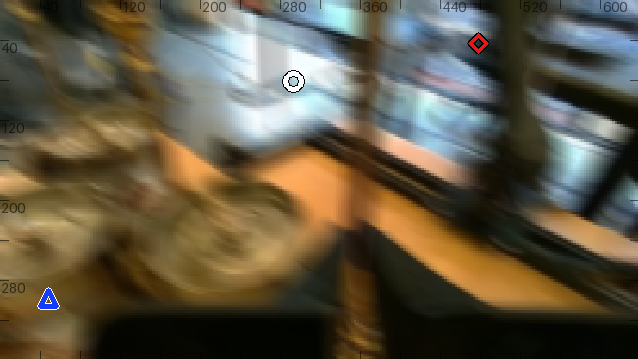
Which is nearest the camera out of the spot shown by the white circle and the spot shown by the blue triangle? The spot shown by the blue triangle, I think.
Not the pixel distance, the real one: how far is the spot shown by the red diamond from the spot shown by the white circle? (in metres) That's roughly 1.77 m.
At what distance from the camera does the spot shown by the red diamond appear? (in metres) Roughly 2.66 m from the viewpoint.
